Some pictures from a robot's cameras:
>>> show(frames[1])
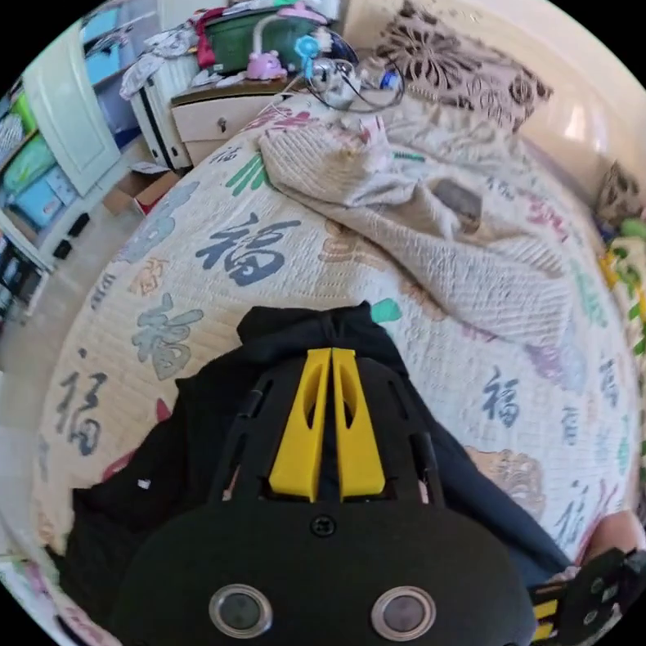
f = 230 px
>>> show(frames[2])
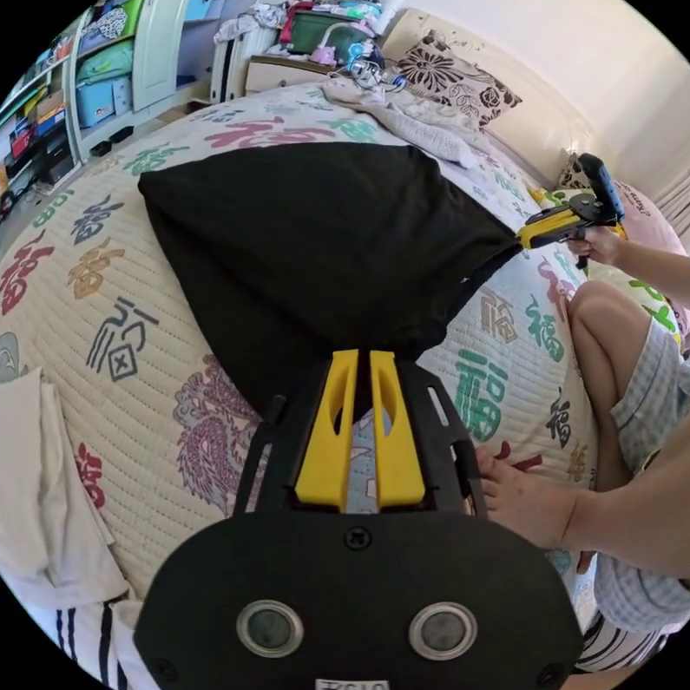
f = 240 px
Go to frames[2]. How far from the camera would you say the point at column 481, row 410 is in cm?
Approx. 21.8 centimeters.
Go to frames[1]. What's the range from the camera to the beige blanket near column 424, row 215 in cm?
Approx. 22.7 centimeters.
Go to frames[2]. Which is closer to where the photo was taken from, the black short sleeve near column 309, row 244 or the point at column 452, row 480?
The point at column 452, row 480.
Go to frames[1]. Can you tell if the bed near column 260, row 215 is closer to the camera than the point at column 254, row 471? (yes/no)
No.
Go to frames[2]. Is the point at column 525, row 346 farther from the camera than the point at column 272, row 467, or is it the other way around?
The point at column 525, row 346.
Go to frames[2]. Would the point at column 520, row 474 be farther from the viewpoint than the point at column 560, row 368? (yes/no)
No.
